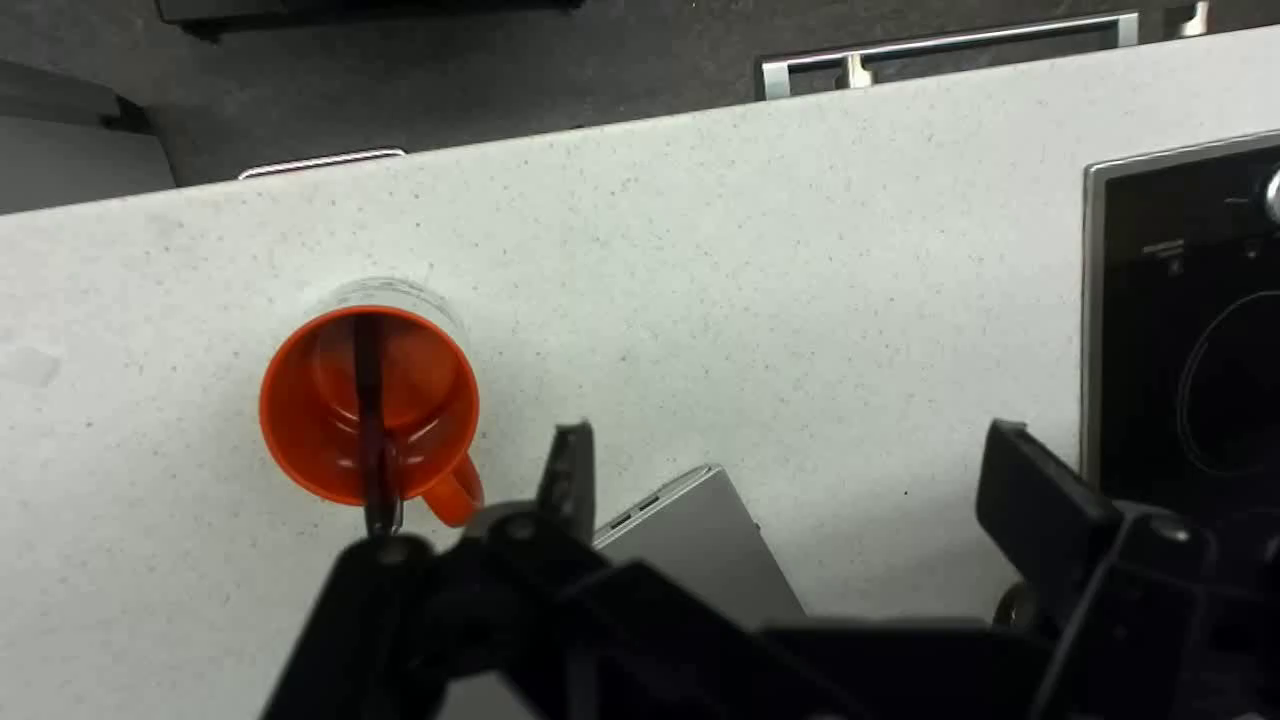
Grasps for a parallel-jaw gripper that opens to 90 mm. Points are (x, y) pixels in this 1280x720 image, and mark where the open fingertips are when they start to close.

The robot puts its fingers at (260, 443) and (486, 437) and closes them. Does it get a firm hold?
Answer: Yes

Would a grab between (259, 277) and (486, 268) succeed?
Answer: No

